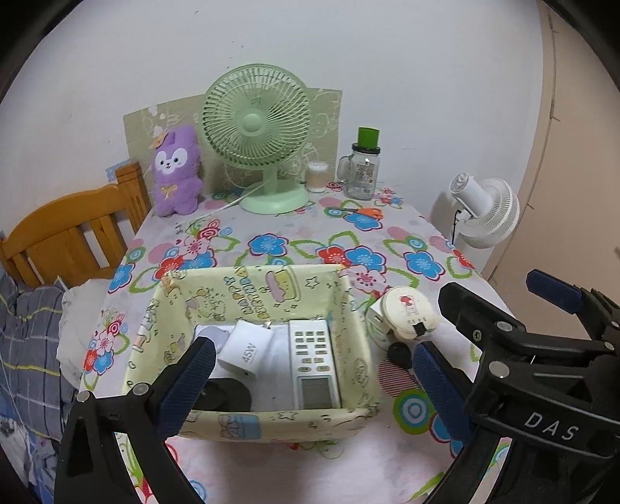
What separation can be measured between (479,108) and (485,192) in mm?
346

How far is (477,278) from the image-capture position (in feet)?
1.26

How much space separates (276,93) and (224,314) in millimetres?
354

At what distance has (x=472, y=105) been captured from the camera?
0.56 meters

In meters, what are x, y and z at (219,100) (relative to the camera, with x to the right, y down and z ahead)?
(-0.162, -0.297, 0.313)

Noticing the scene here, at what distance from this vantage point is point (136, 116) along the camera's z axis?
1.273ft

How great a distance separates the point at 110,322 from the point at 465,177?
97.9 centimetres

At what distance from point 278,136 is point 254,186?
0.716 ft

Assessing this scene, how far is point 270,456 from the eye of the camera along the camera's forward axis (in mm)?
177

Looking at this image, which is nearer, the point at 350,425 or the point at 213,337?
the point at 350,425

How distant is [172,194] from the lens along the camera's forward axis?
1.539 ft

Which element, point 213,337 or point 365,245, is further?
point 365,245

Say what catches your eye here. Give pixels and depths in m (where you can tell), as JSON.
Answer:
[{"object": "wooden headboard", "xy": [73, 237]}, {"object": "white remote control", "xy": [312, 359], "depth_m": 0.233}, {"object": "green desk fan", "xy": [258, 143], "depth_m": 0.374}, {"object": "green lid", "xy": [368, 137], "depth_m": 0.488}, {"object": "small swab pot", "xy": [316, 177], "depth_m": 0.587}, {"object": "pale yellow fabric box", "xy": [271, 282], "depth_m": 0.242}]

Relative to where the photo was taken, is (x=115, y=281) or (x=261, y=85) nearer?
(x=261, y=85)

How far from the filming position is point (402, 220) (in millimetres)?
524

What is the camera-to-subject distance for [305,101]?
0.34 m

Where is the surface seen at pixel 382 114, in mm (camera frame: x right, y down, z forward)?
(206, -459, 568)

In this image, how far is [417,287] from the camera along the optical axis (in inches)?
14.12
